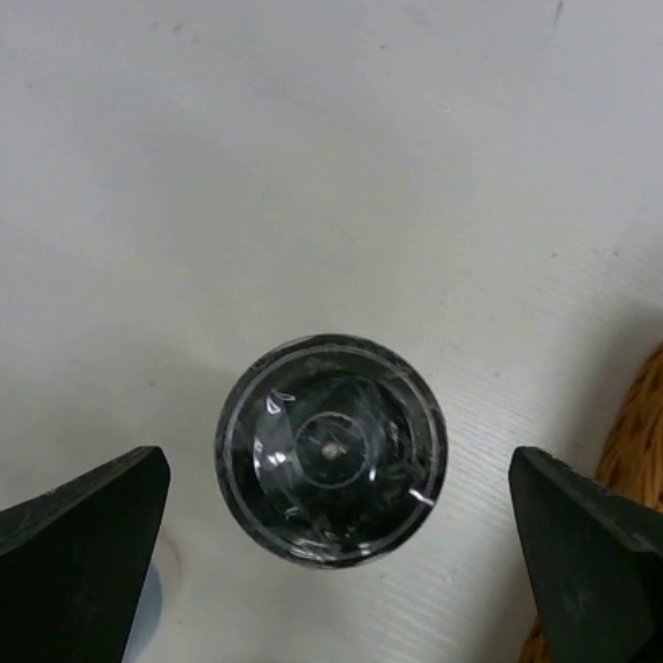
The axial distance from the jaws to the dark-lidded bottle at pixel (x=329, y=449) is 12 millimeters.
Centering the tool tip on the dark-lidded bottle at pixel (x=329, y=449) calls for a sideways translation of 2 millimeters to the left.
